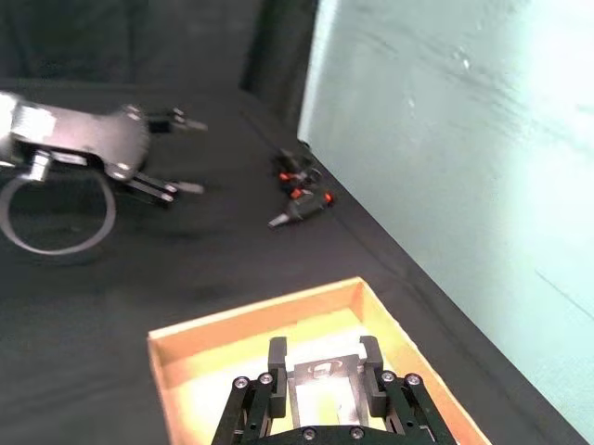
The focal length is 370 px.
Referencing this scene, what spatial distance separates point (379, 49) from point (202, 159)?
533mm

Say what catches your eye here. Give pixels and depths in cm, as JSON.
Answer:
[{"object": "angle iron", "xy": [323, 380], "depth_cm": 15.2}]

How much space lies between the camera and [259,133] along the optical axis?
0.642 metres

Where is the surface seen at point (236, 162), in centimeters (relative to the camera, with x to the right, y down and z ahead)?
(-9.0, -9.1, 55.1)

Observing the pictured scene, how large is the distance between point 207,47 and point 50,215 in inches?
22.10

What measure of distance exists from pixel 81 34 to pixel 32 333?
2.014 feet

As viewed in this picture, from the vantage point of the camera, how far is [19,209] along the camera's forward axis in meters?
0.380

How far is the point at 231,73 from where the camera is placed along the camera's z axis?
0.861m

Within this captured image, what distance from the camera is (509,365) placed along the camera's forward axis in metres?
0.368

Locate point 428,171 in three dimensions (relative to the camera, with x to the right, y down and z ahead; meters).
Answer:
(0.275, -0.107, 0.761)

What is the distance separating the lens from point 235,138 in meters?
0.608

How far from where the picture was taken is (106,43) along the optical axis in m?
0.697

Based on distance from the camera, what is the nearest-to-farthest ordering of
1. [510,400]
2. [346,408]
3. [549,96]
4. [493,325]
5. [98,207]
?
1. [346,408]
2. [510,400]
3. [98,207]
4. [549,96]
5. [493,325]

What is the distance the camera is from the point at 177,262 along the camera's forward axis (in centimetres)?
37.6

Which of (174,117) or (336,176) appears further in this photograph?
(336,176)

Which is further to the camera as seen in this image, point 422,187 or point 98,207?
point 422,187

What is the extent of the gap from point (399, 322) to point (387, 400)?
0.873ft

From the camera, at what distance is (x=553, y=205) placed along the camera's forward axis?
1.835 feet
